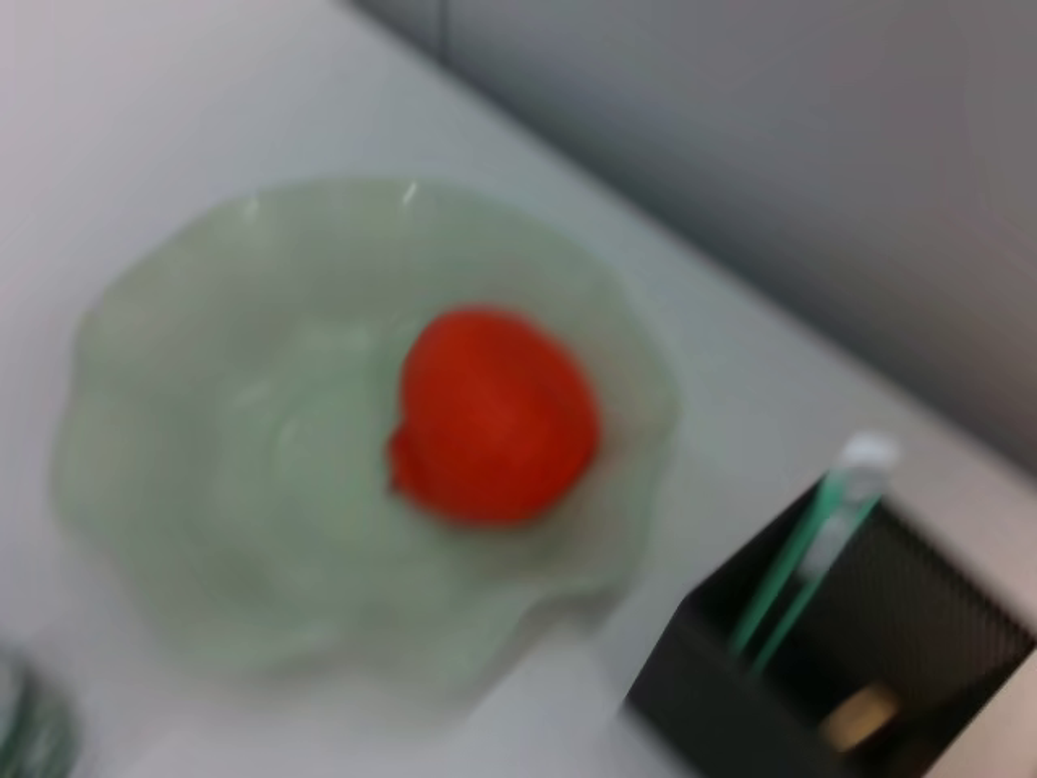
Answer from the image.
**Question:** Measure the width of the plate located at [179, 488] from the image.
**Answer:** 20.8 centimeters

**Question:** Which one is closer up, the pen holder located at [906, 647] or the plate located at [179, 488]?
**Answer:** the pen holder

